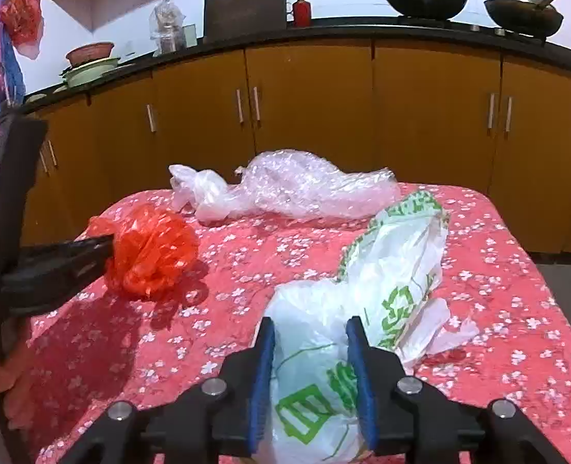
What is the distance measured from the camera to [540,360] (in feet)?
0.480

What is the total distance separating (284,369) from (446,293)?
0.177 meters

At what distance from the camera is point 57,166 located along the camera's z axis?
100.8cm

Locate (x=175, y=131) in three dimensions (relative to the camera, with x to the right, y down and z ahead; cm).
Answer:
(-40.4, -36.8, 106.8)

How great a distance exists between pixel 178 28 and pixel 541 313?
1630mm

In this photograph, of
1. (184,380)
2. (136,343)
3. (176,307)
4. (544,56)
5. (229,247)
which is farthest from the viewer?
(544,56)

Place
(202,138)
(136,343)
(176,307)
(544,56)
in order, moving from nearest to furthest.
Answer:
1. (136,343)
2. (176,307)
3. (544,56)
4. (202,138)

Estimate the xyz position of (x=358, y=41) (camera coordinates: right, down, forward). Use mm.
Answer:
(194, -540, 759)

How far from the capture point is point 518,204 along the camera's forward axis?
838 millimetres

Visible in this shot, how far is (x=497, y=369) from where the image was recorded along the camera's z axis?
15.2 cm

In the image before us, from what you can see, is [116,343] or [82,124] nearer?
[116,343]

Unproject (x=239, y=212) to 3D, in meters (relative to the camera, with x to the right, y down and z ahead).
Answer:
(-0.053, -0.023, 0.358)

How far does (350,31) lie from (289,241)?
0.738 metres

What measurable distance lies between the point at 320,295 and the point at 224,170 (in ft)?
3.370

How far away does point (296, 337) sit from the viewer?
4.13 inches

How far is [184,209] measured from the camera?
39.6cm

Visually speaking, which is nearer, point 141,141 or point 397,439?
point 397,439

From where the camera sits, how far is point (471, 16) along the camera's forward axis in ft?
3.175

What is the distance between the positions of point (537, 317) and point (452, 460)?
0.208 meters

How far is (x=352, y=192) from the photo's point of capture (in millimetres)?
308

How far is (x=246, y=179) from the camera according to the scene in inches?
12.72

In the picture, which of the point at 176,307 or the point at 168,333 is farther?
the point at 176,307

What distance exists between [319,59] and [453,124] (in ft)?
1.422
